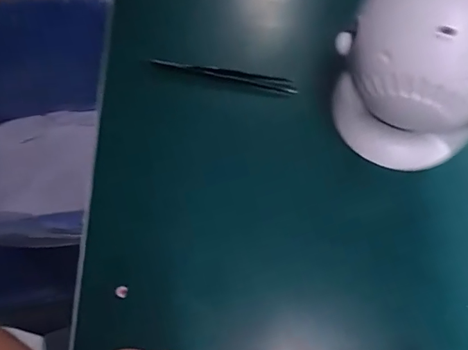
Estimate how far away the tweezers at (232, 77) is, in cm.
41.0
